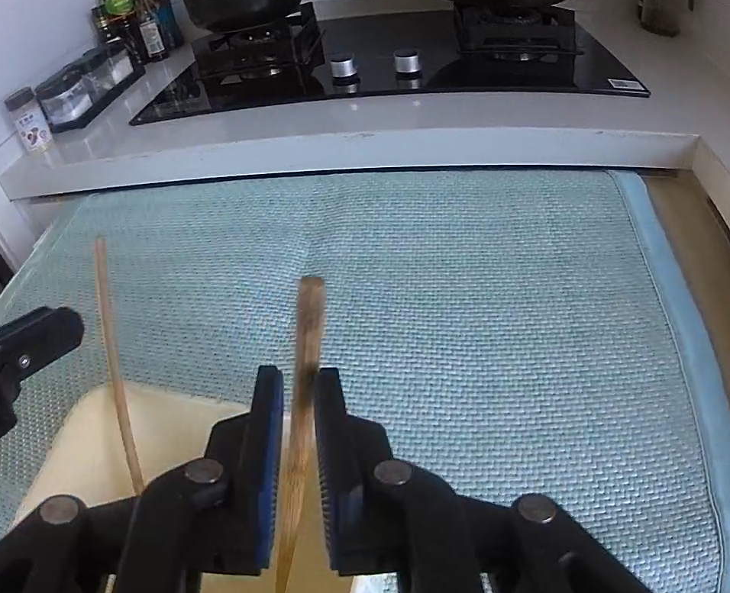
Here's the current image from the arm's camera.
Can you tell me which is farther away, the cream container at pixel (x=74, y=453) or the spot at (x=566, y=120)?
the spot at (x=566, y=120)
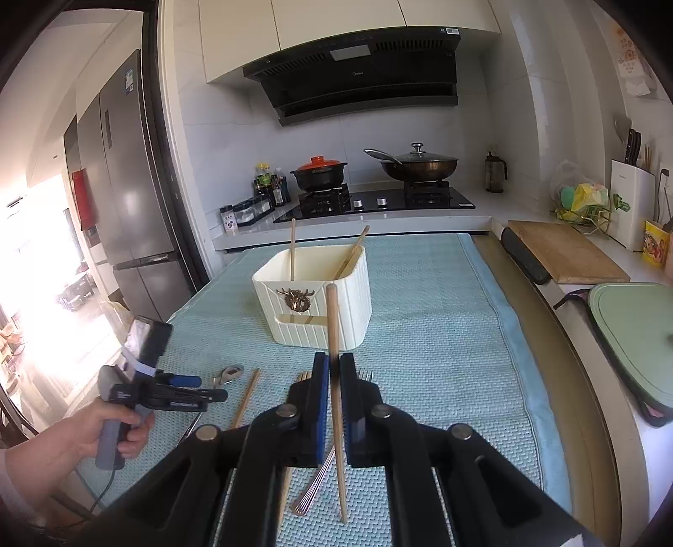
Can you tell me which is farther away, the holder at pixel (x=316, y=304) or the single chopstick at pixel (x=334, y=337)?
the holder
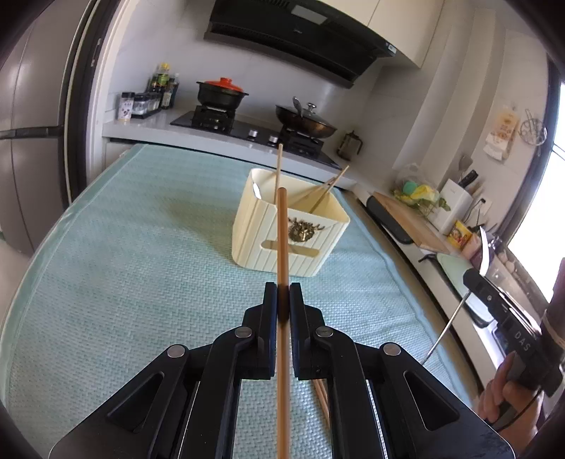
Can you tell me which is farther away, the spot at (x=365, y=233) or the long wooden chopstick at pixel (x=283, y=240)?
the spot at (x=365, y=233)
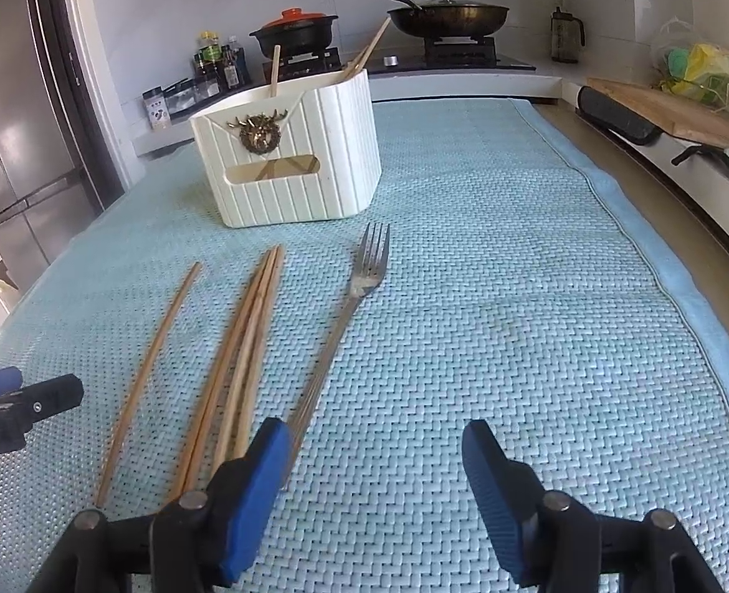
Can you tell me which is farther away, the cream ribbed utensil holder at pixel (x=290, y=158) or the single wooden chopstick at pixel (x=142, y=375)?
the cream ribbed utensil holder
